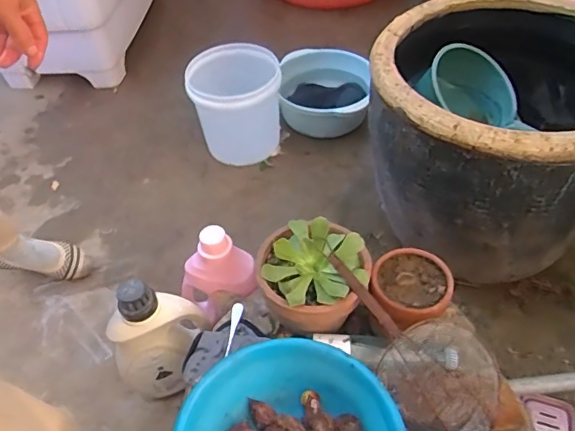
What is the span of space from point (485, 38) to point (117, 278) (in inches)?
41.16

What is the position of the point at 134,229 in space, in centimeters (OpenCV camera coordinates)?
(-39.9, 3.6, 132.1)

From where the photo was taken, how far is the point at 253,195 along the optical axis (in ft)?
4.686

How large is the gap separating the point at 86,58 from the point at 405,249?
1310mm

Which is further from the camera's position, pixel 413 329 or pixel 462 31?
pixel 462 31

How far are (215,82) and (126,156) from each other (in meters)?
0.405

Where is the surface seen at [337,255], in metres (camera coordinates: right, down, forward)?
(0.080, 0.063, 0.801)

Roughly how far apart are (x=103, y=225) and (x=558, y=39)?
116.9 centimetres

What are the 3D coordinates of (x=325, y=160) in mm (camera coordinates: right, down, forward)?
(110, -160, 1477)

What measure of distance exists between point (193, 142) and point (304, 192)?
1.319 ft

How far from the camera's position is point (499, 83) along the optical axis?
0.938 m

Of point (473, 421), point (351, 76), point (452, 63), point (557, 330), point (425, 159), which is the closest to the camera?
point (473, 421)

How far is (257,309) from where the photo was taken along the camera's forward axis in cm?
91.2

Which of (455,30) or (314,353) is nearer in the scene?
(314,353)

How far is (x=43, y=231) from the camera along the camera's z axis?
1.393 metres

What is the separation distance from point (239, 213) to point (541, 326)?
0.771 m

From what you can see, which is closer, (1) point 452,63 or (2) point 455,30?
(1) point 452,63

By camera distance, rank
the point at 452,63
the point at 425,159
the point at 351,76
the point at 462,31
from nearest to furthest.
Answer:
the point at 425,159 < the point at 452,63 < the point at 462,31 < the point at 351,76

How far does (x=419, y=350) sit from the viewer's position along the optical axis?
0.720 m

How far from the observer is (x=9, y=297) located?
4.010 ft

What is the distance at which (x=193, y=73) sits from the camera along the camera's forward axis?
53.09 inches

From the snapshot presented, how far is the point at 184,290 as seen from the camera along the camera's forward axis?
964 millimetres

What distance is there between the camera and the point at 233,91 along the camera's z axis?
128.7cm
